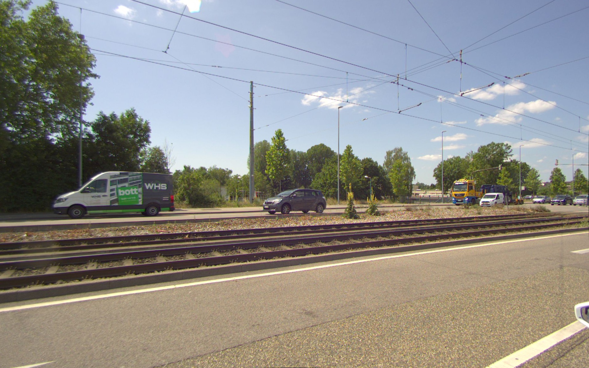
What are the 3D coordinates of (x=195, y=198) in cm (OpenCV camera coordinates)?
(-901, 102, 2688)

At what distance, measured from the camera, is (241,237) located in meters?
9.08

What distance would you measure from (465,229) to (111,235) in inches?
531

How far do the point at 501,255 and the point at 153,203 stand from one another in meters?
17.2

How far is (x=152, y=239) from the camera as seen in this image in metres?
8.69

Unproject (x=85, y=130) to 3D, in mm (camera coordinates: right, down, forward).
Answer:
(-15531, -3938, 22206)

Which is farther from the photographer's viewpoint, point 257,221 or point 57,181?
point 57,181

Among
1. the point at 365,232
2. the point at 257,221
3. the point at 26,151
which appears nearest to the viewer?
the point at 365,232

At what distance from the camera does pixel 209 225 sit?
40.3ft

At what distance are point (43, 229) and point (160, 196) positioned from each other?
28.0 ft

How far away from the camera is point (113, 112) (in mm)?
23655

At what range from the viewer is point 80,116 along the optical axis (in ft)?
75.8

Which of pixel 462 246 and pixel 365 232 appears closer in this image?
pixel 462 246

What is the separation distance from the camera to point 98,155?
75.3 feet

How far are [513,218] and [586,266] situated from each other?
13.9 metres

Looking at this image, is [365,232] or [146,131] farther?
[146,131]

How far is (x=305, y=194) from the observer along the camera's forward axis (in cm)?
1978

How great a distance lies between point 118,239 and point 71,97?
18.2 meters

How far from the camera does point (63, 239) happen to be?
8819 mm

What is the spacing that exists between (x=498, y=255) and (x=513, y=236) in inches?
131

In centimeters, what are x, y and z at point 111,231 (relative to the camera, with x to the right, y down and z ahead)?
(-638, 149, 1043)

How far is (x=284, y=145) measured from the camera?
34273 mm

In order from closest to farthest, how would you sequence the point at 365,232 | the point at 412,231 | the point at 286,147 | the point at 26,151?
the point at 365,232 < the point at 412,231 < the point at 26,151 < the point at 286,147
